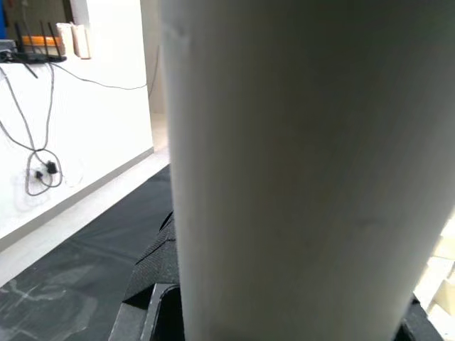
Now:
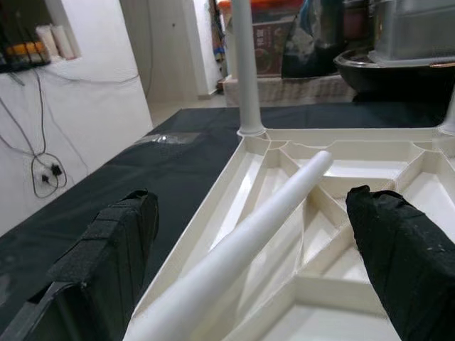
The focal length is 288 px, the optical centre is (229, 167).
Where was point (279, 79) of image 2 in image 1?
hidden
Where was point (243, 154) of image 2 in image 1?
hidden
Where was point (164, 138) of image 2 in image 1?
hidden
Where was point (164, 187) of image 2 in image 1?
hidden
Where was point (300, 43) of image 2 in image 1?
hidden
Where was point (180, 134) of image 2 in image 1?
hidden
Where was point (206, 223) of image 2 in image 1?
hidden
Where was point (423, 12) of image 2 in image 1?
out of view
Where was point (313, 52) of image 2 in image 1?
hidden
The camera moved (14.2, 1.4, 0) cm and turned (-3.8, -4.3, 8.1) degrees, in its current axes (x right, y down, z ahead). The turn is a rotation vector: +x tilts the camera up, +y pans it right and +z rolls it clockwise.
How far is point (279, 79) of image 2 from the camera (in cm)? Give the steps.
Same point in image 1: hidden, so can't triangulate
Estimated depth ≈ 109.1 cm
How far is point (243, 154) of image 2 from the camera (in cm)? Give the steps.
Same point in image 1: hidden, so can't triangulate
Estimated depth ≈ 48.1 cm
